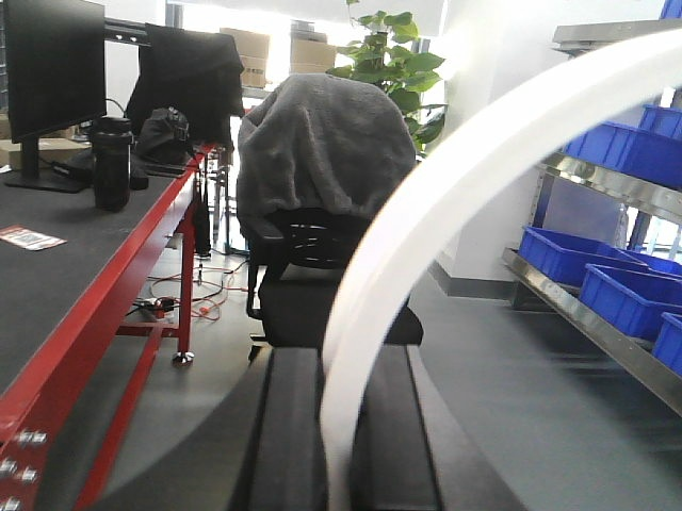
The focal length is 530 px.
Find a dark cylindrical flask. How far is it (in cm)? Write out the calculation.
Pixel: (112, 160)
Endpoints: (111, 117), (111, 211)
Size in the image = 211 - 117 = 94 px
True size: about 21.0 cm
Depth = focal length * true size / size in the image = 530 * 21.0 / 94 = 118.4 cm
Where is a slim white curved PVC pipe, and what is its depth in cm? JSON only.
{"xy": [512, 121], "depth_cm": 7.7}
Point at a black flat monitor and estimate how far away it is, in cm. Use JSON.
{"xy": [53, 69], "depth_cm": 123.6}
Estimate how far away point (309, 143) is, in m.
1.76
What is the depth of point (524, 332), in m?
2.54
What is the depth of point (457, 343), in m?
2.36
